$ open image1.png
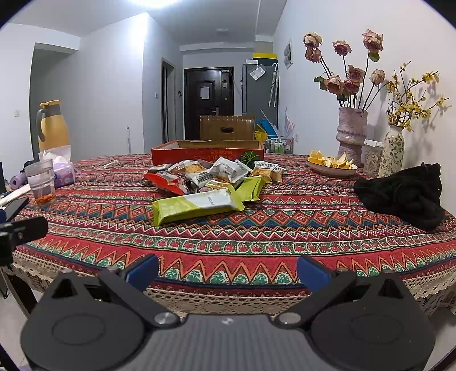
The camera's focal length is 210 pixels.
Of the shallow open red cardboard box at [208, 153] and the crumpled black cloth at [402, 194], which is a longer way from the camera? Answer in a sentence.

Comparing how far the shallow open red cardboard box at [208, 153] and the crumpled black cloth at [402, 194] are from the camera, the farther is the shallow open red cardboard box.

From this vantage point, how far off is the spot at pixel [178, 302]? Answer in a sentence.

From the look of it, the spot at pixel [178, 302] is 19.2cm from the camera.

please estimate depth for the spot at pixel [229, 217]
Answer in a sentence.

The camera is separated from the spot at pixel [229, 217] by 33.4cm.

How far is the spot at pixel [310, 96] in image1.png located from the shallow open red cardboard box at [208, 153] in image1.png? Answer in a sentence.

The Euclidean distance from the spot at pixel [310, 96] in image1.png to the shallow open red cardboard box at [208, 153] in image1.png measures 139.7cm.

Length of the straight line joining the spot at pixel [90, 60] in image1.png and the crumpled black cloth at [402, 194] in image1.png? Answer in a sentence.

Measured in 3D, the distance from the spot at pixel [90, 60] in image1.png to the crumpled black cloth at [402, 194] in image1.png is 384.8cm.

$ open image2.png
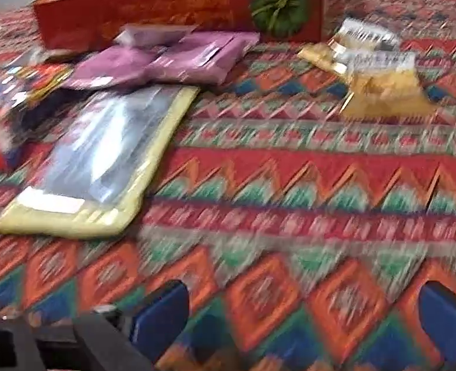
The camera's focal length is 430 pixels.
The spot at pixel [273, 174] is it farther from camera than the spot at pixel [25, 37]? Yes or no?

no

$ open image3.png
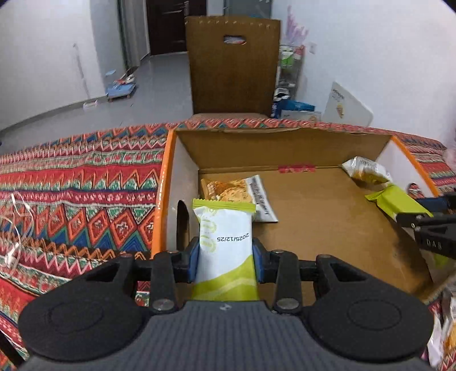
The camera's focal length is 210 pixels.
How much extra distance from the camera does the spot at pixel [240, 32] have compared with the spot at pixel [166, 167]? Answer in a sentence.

From the viewpoint, the spot at pixel [240, 32] is farther than the spot at pixel [166, 167] by approximately 49.9cm.

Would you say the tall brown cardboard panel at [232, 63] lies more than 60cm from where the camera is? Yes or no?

yes

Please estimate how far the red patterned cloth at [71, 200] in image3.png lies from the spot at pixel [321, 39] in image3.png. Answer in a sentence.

The actual distance between the red patterned cloth at [71, 200] in image3.png and the spot at pixel [321, 39] in image3.png is close to 157.3cm.

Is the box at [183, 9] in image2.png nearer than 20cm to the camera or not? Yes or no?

no

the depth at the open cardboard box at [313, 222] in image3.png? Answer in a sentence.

From the look of it, the open cardboard box at [313, 222] in image3.png is 22.3cm from the camera.

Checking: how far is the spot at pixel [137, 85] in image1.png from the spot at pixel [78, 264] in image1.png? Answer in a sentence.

distance from the spot at pixel [137, 85] in image1.png to the spot at pixel [78, 264] in image1.png is roughly 302.5cm

